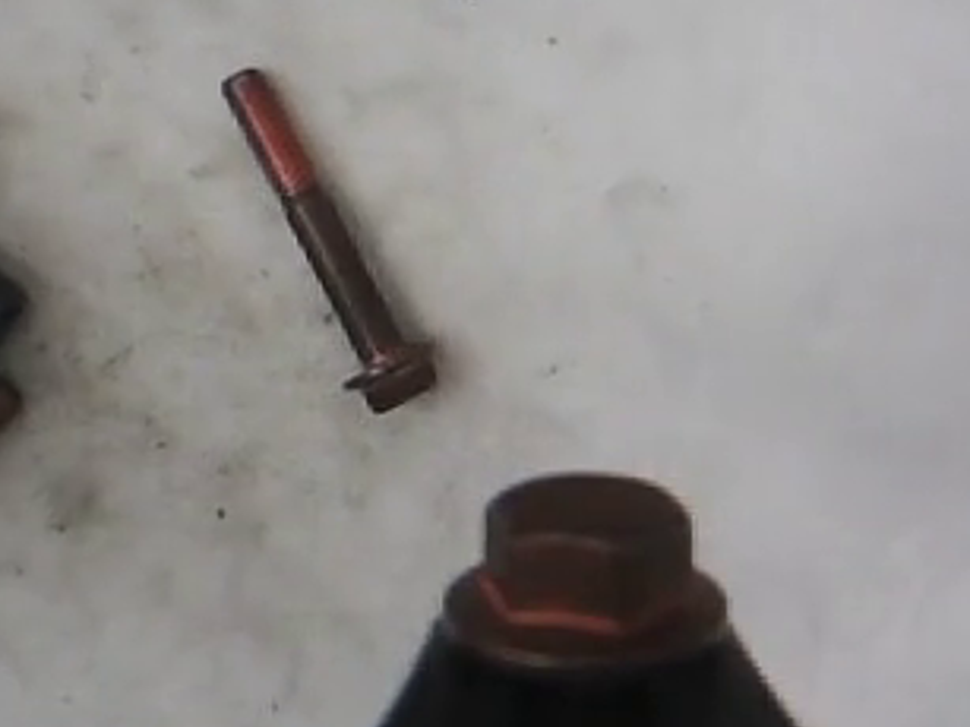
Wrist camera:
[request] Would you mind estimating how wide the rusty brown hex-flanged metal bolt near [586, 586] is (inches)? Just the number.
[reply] 0.7
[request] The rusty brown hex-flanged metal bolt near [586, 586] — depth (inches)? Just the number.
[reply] 4.2
